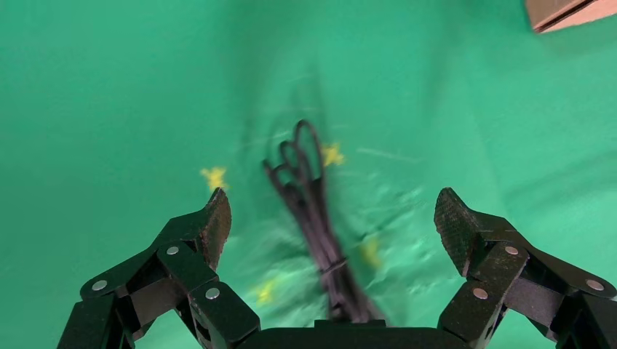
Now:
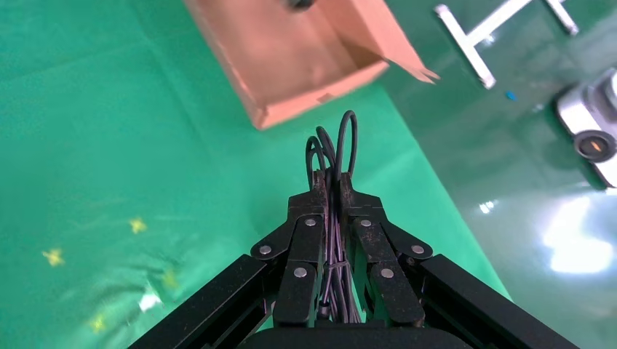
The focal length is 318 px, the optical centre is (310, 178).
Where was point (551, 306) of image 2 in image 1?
out of view
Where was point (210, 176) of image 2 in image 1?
[449, 97]
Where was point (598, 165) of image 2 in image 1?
out of view
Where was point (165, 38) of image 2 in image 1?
out of view
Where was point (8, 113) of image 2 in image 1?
out of view
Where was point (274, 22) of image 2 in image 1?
out of view
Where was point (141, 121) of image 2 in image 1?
out of view
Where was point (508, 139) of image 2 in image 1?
out of view
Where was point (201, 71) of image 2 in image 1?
out of view
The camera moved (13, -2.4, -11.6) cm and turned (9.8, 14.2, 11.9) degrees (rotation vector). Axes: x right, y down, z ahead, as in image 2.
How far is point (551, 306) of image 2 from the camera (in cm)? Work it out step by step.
In image 1: out of view, so can't triangulate
Estimated depth ≈ 137.6 cm
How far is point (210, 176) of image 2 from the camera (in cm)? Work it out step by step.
In image 1: (449, 97)
Lens distortion: small
Without the rotation = (449, 97) rotated by (-9.8, -14.2, -11.9) degrees = (348, 140)
Disparity in x = 348 − 210 = 138 px
Pixels from centre = 348 − 310 = 38 px
Depth = (focal length × move right − pixels from centre × move ahead) ÷ disparity = (318 × 13 − 38 × (-11.6)) ÷ 138 = (4134 − (-440.8)) ÷ 138 = 4574.8 ÷ 138 = 33.2 cm
